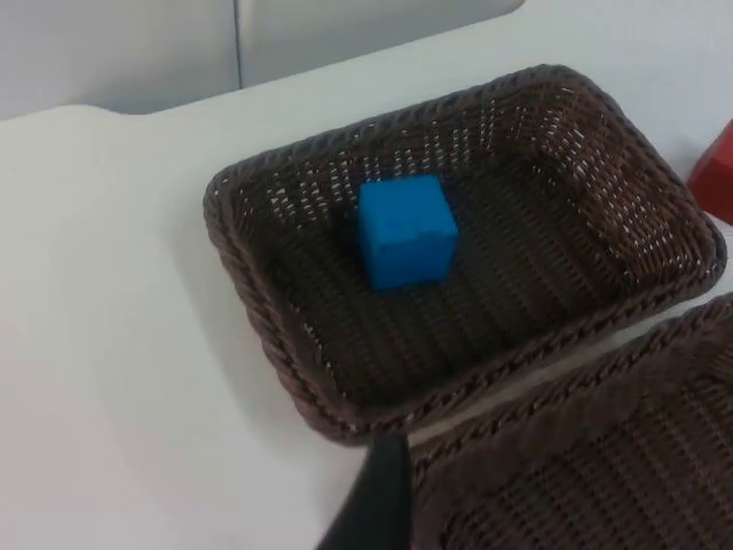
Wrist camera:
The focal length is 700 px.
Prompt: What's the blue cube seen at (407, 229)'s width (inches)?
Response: 2.4 inches

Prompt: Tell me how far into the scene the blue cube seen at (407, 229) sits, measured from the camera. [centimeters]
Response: 41.9 centimeters

